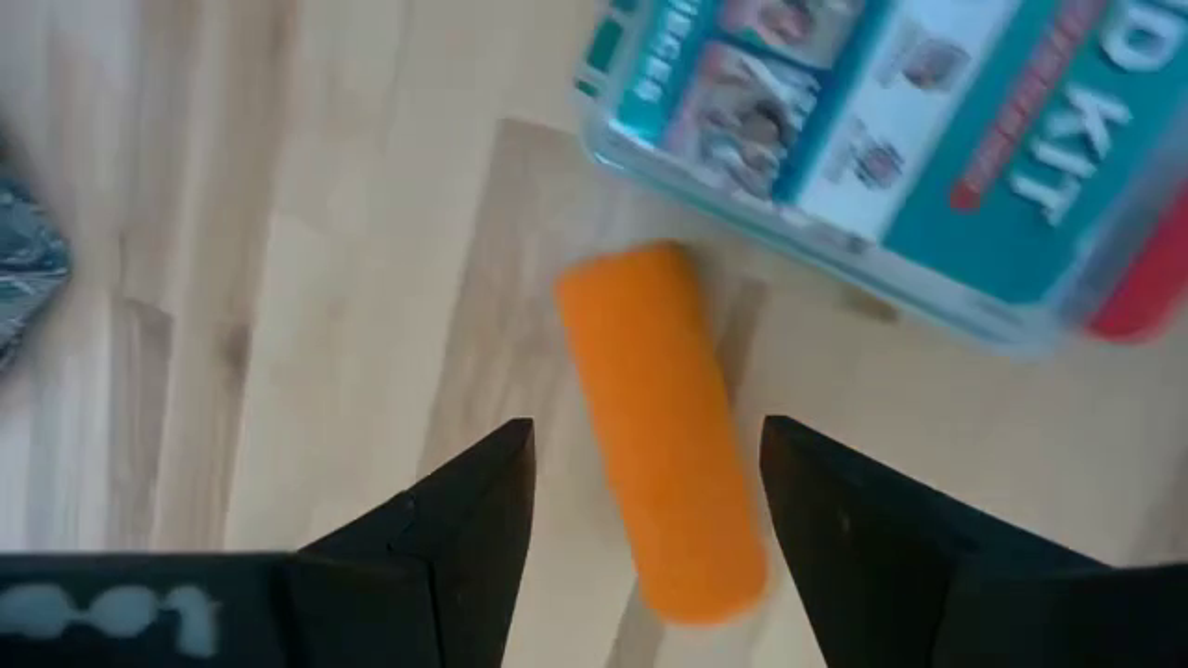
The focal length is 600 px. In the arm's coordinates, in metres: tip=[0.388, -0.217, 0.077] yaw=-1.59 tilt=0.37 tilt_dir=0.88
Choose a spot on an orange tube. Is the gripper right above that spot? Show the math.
Orange tube: at (659, 436)
Going straight down, the gripper lands at: (698, 384)
Gap right in the image ~ -0.009 m
Gap up in the image ~ -0.013 m
Image right, in the arm's axes = (cos(yaw), sin(yaw)) = (cos(-1.59), sin(-1.59)) = (-0.019, -1.000)
Image up, in the arm's axes = (-sin(yaw), cos(yaw)) = (1.000, -0.019)
Move = gap right * image right + gap up * image up = -0.009 * (-0.019, -1.000) + (-0.013) * (1.000, -0.019) = (-0.013, 0.009) m
New position = tip + move = (0.388, -0.217) + (-0.013, 0.009) = (0.375, -0.208) m
Length of the move = sqrt((-0.013)**2 + 0.009**2) = 0.016 m
Lined up (within 0.02 m)? 0.016 < 0.02, so yes
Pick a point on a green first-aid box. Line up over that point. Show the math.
Green first-aid box: at (893, 149)
Going straight down, the gripper lands at: (698, 384)
Gap right in the image ~ 0.043 m
Gap up in the image ~ 0.056 m
Image right, in the arm's axes = (cos(yaw), sin(yaw)) = (cos(-1.59), sin(-1.59)) = (-0.019, -1.000)
Image up, in the arm's axes = (-sin(yaw), cos(yaw)) = (1.000, -0.019)
Move = gap right * image right + gap up * image up = 0.043 * (-0.019, -1.000) + 0.056 * (1.000, -0.019) = (0.055, -0.044) m
New position = tip + move = (0.388, -0.217) + (0.055, -0.044) = (0.443, -0.261) m
Length of the move = sqrt(0.055**2 + (-0.044)**2) = 0.070 m
Lined up already (within 0.02 m)? 0.070 >= 0.02, so no
